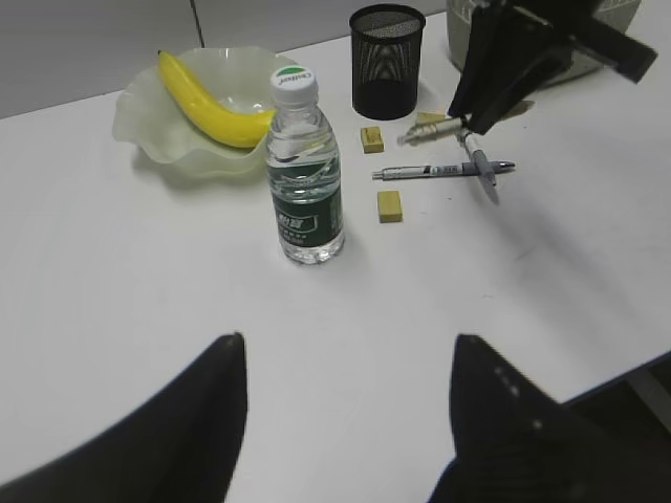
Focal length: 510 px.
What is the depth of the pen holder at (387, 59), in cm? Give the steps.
True size ~ 7.4 cm
Opposite edges: (351, 62), (419, 62)
Size in the image = 419 - 351 = 68 px
Depth = focal length * true size / size in the image = 510 * 7.4 / 68 = 55.5 cm
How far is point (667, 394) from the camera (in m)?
0.943
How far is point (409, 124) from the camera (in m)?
0.592
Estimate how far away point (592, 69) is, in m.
0.647
